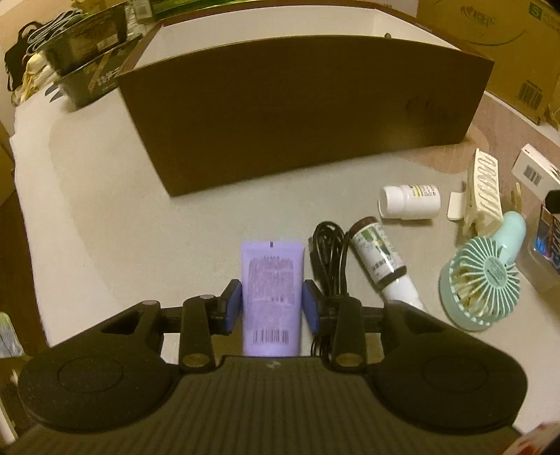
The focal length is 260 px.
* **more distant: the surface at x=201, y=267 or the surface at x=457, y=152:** surface at x=457, y=152
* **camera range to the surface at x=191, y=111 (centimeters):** 15.8
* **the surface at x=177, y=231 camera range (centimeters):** 19.9
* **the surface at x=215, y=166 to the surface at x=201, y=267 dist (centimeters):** 8.1
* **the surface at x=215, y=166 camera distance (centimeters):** 20.4
